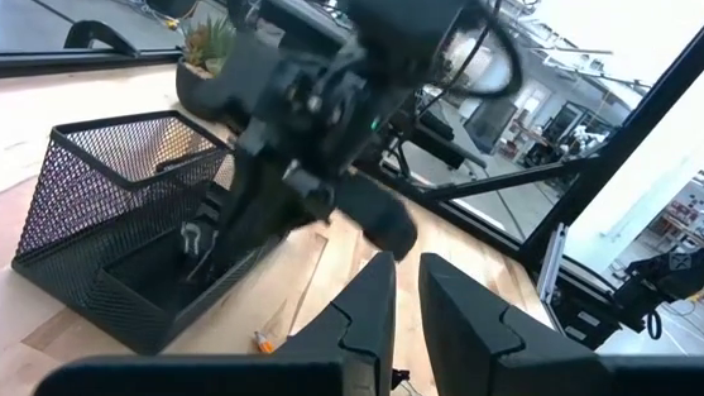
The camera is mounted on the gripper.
- Less than 70 cm from the camera: is that where the point at (234, 330) is?
- yes
- Estimate how far the point at (693, 210) lies from the point at (499, 342) in the physical scene. Measure in cm. Roughly is fine. Tell me briefly.
- Roughly 430 cm.
- Which is closest to the camera between the point at (693, 210) and the point at (499, 342)? Tell me briefly.
- Looks like the point at (499, 342).
- Check if the point at (316, 162) is closer to camera than the point at (424, 18).
- no
